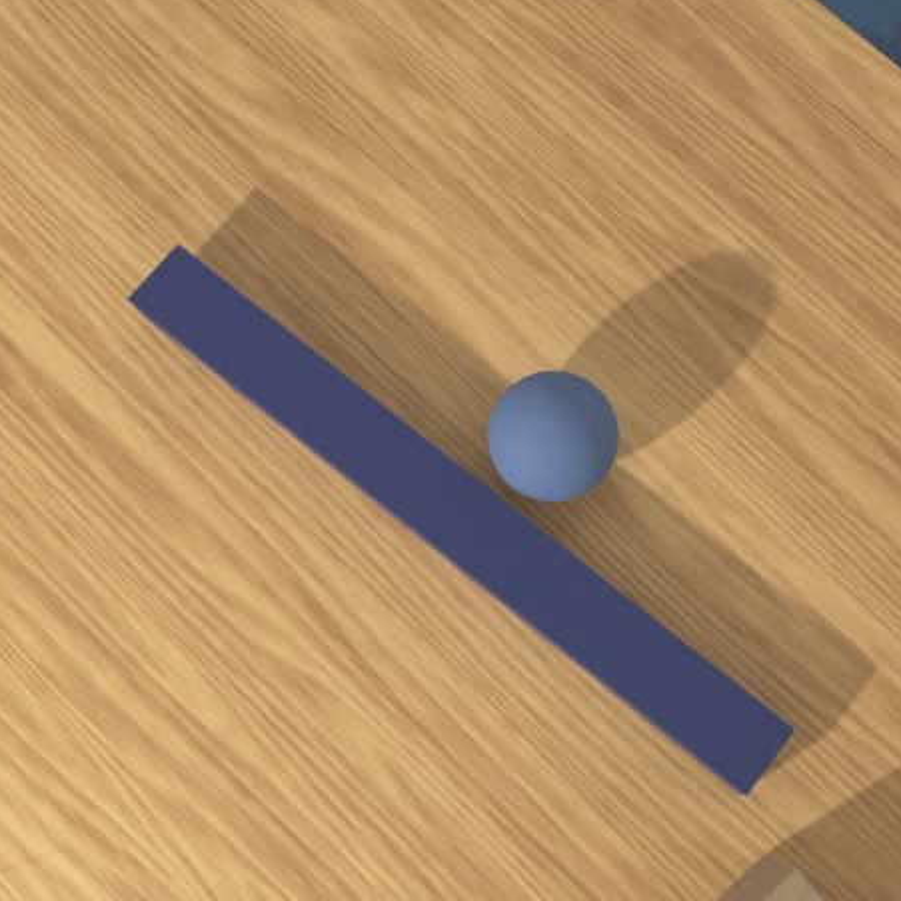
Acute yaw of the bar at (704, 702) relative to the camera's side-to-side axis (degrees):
39
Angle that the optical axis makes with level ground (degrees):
77
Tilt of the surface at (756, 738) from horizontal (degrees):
0
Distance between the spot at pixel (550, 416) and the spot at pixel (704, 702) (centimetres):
10
